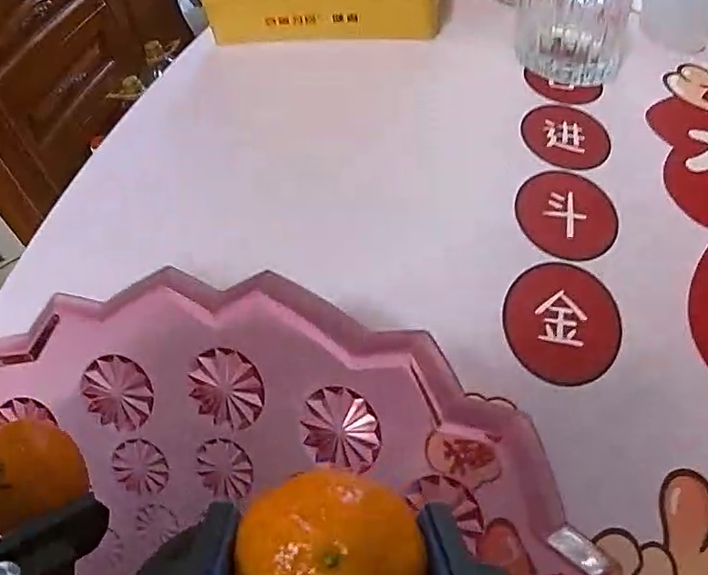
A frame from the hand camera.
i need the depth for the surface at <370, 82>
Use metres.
Looks like 0.361 metres.
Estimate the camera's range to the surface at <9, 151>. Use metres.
That's 0.941 metres.
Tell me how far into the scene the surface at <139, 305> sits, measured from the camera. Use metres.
Around 0.182 metres.
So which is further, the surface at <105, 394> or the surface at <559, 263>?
That would be the surface at <559, 263>.
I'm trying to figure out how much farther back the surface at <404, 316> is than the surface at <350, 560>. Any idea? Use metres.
I'd say 0.157 metres.
